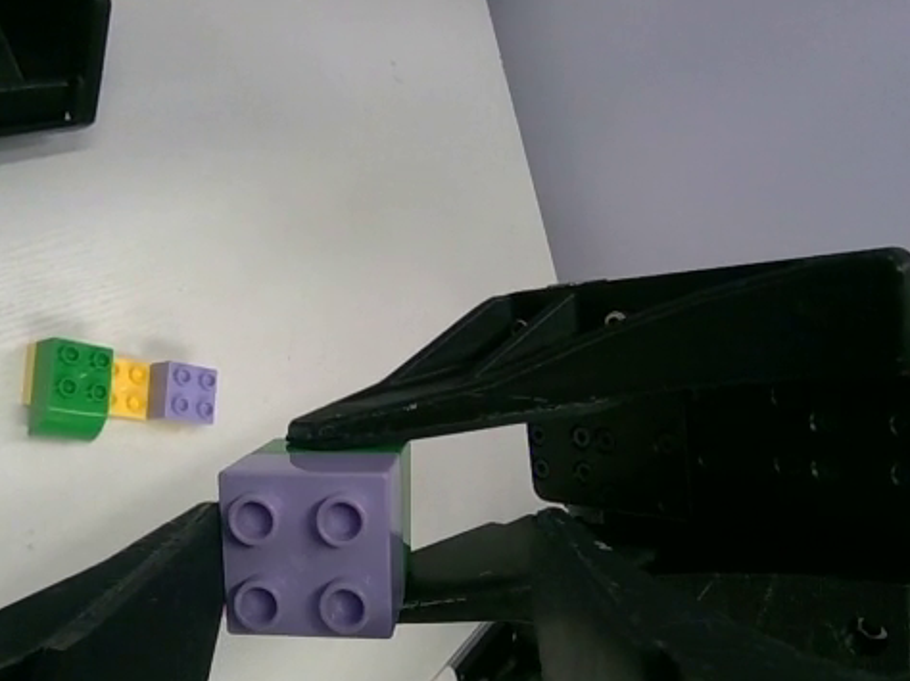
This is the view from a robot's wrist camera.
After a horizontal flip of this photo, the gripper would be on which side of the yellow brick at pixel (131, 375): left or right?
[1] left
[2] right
1
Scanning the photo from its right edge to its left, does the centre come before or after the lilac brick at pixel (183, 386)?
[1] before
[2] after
1
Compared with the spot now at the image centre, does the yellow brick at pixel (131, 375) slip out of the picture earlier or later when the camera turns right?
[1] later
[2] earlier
2
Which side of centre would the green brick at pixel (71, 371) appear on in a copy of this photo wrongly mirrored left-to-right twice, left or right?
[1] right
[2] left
2
